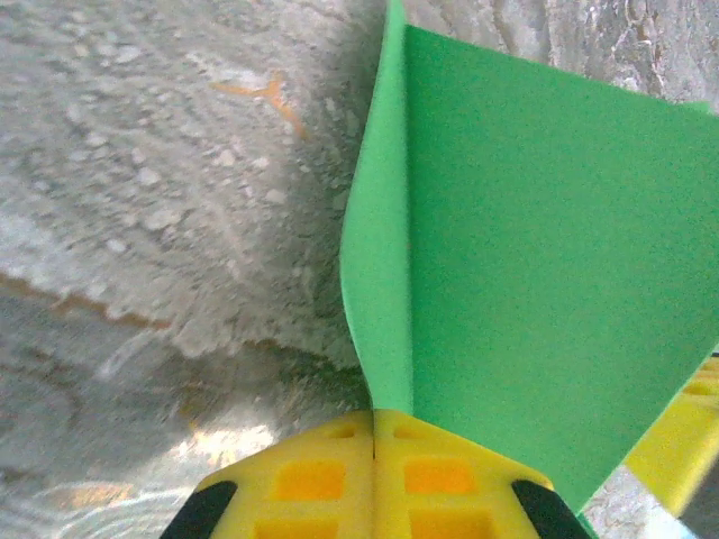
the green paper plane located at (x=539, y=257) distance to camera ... 83 mm
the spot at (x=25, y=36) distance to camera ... 64 mm
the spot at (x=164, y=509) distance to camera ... 94 mm
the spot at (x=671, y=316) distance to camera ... 81 mm
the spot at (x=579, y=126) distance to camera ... 75 mm
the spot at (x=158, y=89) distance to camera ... 76 mm
